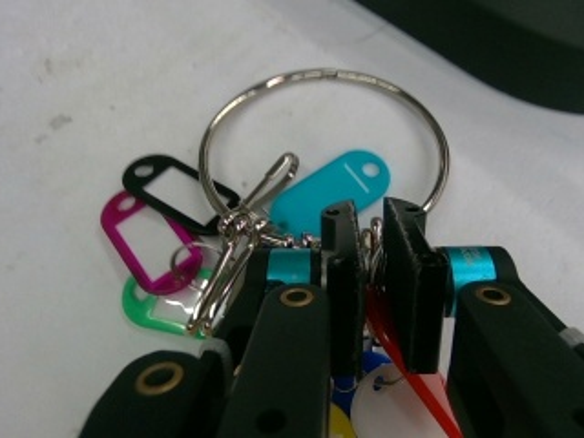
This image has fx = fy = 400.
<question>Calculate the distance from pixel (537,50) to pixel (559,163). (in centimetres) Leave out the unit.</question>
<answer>4.2</answer>
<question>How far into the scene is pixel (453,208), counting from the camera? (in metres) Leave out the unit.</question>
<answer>0.138</answer>
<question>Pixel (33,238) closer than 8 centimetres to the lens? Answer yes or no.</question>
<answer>no</answer>
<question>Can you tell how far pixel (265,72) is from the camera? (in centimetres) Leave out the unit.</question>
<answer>17.1</answer>
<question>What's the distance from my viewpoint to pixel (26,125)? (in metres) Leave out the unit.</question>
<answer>0.170</answer>
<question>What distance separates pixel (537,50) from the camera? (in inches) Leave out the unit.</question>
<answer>5.3</answer>
